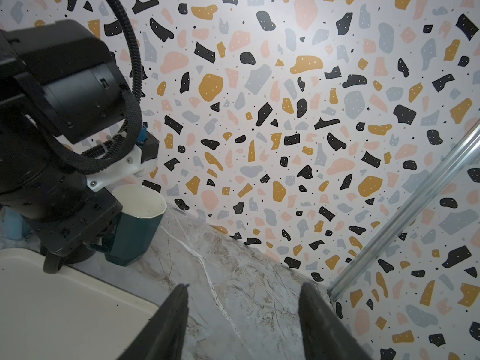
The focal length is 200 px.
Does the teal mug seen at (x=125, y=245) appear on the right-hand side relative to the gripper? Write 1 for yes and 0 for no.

0

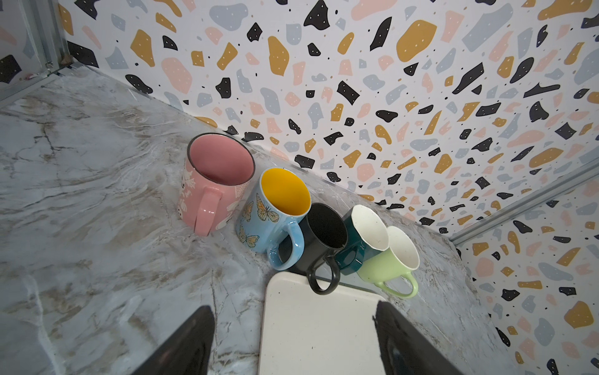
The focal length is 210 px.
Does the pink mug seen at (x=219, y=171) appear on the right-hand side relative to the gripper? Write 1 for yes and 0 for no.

0

